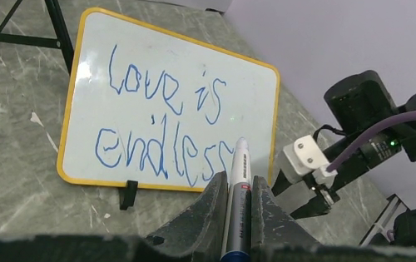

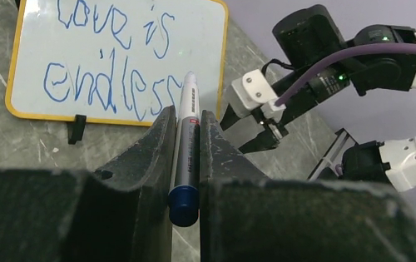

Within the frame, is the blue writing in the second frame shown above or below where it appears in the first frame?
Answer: above
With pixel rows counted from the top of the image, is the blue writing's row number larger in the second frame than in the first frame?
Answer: no
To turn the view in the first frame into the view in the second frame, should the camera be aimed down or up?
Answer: down
